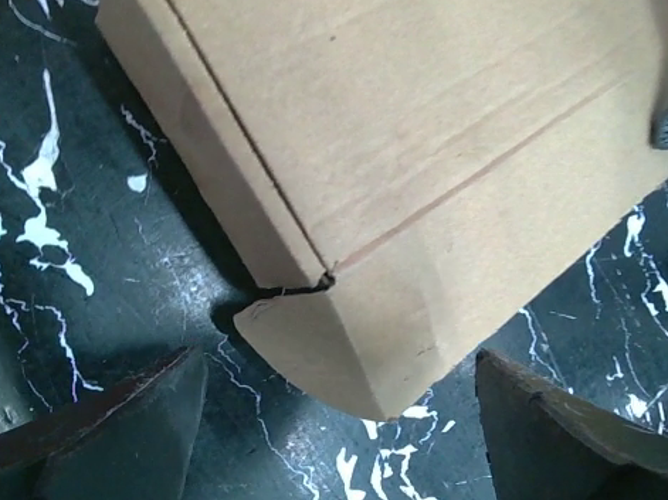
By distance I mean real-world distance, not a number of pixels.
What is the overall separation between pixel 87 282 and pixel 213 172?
0.175 feet

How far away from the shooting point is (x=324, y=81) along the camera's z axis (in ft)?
0.461

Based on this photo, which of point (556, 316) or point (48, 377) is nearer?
point (48, 377)

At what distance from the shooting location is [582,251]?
0.620 feet

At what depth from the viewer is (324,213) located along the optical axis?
13.7 cm

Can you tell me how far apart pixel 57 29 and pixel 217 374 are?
113 mm

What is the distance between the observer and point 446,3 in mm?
158

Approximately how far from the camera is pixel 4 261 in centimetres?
15.5

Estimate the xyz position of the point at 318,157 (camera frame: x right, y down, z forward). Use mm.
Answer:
(-4, -22, 138)

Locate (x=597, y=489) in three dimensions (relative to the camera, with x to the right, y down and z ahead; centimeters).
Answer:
(3.8, 3.4, 7.6)

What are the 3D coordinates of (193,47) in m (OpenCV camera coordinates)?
(-0.032, -0.046, 0.130)

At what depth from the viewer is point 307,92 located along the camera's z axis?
0.138 metres

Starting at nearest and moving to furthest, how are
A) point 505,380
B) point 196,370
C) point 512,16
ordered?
point 505,380
point 196,370
point 512,16

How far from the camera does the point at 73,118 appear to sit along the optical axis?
0.541ft

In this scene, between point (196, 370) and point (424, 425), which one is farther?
point (424, 425)

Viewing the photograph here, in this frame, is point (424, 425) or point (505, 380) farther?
point (424, 425)

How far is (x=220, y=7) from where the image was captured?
0.132 metres

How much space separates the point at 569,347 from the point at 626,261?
2.12 inches

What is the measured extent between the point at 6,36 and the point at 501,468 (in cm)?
17.4

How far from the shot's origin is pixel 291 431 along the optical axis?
18.4cm

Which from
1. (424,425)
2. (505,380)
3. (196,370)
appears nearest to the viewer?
(505,380)

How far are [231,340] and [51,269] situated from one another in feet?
0.186

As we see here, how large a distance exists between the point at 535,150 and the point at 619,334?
12.9 centimetres
